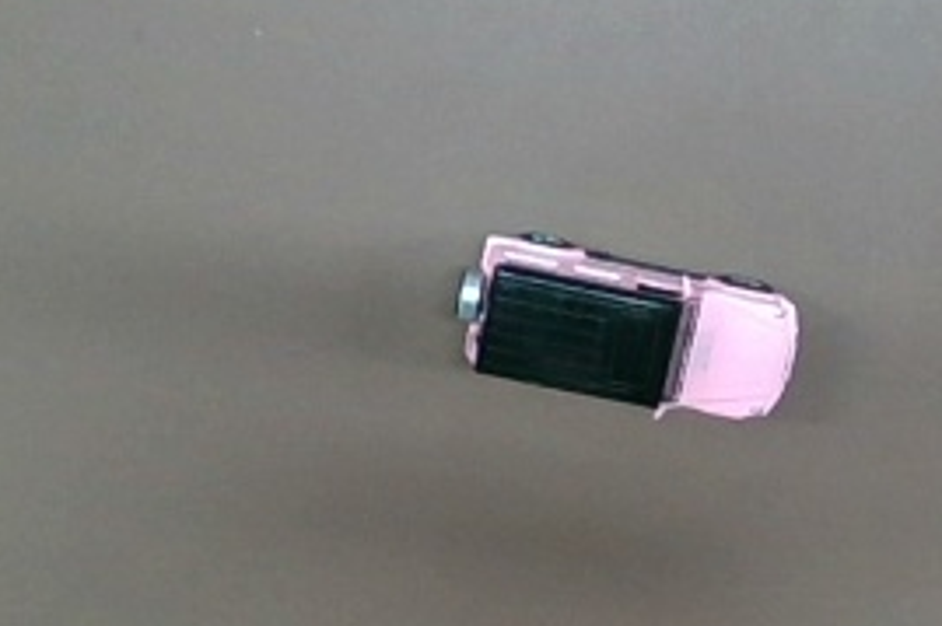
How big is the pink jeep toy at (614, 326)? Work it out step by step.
Physical size ≈ 12.8 cm
Endpoints: (462, 293), (790, 365)
Apparent size = √((790 − 462)² + (365 − 293)²) = 336 px
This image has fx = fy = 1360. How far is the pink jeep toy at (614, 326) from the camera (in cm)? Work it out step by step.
Depth = focal length × physical size ÷ apparent size = 1360 × 12.8 ÷ 336 = 51.8 cm
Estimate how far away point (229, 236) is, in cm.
54.0
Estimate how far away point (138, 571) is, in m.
0.56
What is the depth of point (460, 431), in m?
0.56
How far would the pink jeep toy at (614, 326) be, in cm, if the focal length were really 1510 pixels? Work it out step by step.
Depth = focal length × physical size ÷ apparent size = 1510 × 12.8 ÷ 336 = 57.5 cm
